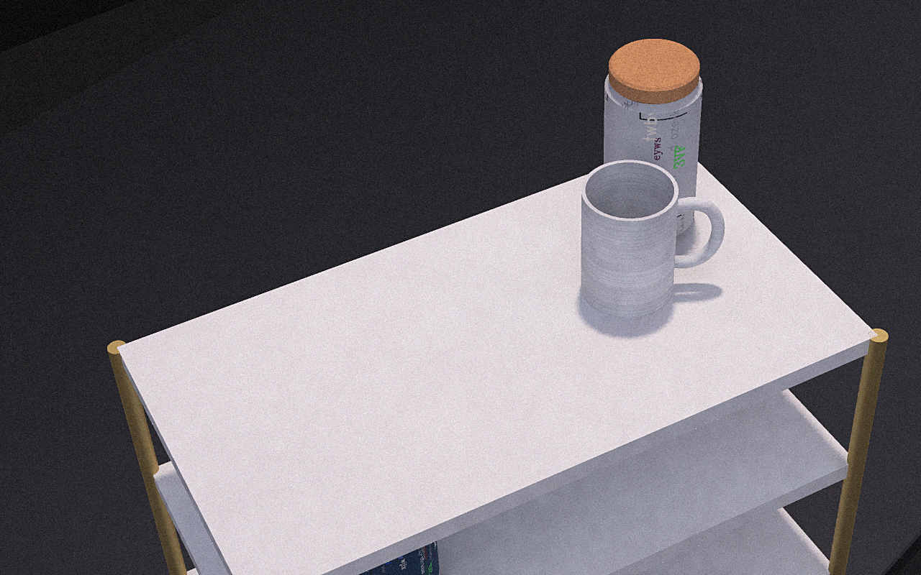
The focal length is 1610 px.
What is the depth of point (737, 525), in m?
1.26
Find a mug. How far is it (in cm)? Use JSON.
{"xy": [637, 246], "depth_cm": 116.9}
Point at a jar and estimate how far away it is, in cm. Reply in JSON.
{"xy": [655, 111], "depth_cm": 118.8}
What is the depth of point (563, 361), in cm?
118.7
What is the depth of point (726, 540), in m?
1.41
